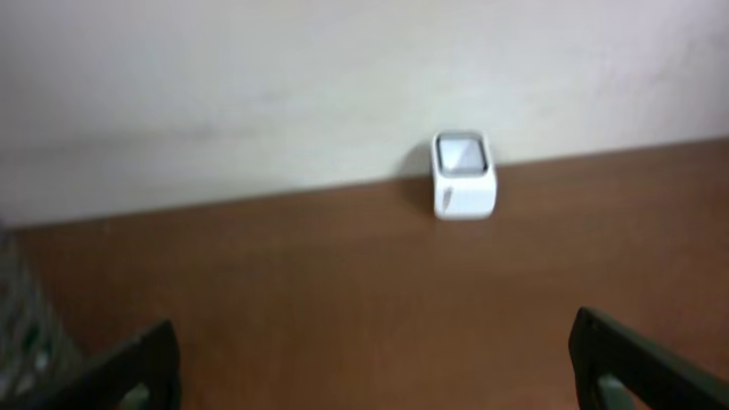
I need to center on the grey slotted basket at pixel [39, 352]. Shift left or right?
left

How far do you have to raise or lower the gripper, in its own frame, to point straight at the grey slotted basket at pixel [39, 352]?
down: 17 centimetres

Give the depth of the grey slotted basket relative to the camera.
30 centimetres

